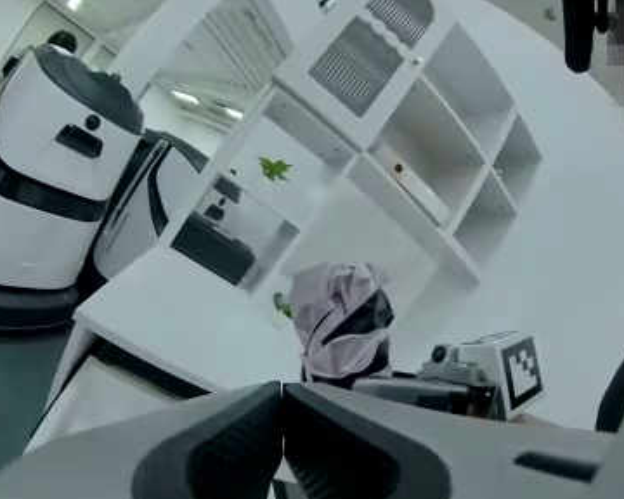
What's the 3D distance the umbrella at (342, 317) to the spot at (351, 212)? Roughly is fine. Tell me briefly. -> Approximately 1.01m.
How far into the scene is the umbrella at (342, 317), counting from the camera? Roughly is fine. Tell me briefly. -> Roughly 0.20m.
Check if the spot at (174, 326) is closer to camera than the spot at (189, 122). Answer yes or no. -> Yes.
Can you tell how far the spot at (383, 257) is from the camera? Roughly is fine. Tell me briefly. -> Its depth is about 1.18m.
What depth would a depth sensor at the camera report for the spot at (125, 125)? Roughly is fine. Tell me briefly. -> 0.75m or so.
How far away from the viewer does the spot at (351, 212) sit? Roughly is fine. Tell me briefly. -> About 1.18m.
